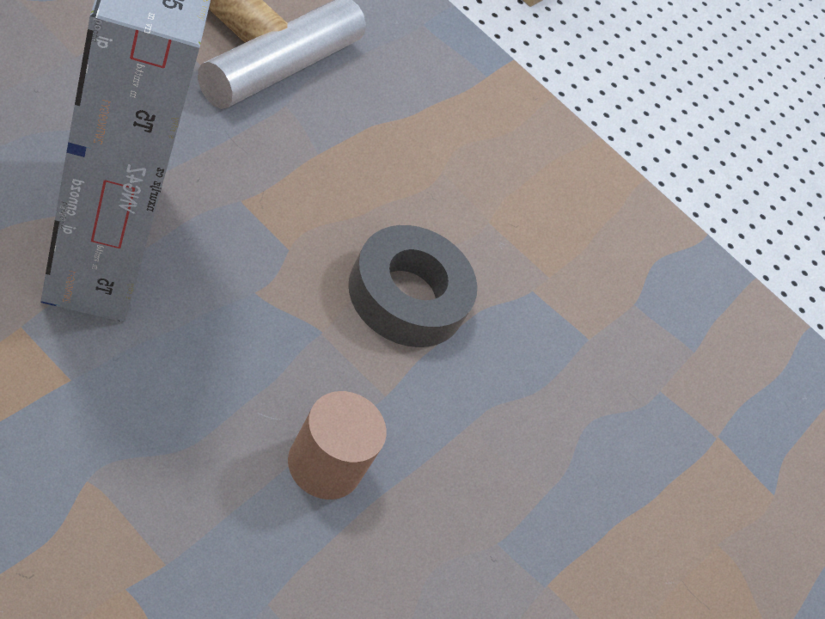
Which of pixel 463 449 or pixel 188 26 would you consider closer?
pixel 188 26

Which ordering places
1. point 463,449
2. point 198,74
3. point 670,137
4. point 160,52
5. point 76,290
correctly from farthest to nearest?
point 670,137 > point 198,74 > point 463,449 > point 76,290 > point 160,52

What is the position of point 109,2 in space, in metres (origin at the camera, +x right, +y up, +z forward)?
(-0.108, 0.109, 0.434)

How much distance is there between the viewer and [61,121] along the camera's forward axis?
62.9 cm

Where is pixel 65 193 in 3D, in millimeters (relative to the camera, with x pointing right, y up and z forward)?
(-142, 47, 502)

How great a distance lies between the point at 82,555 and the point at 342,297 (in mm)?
191

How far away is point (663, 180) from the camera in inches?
71.24

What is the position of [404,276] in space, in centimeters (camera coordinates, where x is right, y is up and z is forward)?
(-0.4, 1.7, 64.6)

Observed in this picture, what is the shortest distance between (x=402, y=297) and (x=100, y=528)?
188mm

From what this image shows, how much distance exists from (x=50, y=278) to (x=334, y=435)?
14.6 cm

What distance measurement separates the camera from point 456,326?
62.3 centimetres

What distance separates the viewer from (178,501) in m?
0.530

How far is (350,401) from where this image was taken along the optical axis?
1.788 ft

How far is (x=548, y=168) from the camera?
0.733 m

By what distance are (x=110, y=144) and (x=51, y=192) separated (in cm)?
13.7

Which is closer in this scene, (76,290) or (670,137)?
(76,290)

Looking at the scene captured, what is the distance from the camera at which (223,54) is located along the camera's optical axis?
26.05 inches

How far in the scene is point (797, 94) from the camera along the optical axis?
2053 millimetres

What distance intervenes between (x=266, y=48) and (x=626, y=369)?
263 millimetres

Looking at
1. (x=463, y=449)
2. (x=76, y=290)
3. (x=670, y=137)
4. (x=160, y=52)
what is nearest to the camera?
(x=160, y=52)

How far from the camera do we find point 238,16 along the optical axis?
690 millimetres

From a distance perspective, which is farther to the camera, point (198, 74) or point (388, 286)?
point (198, 74)

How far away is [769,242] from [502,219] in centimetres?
121.3
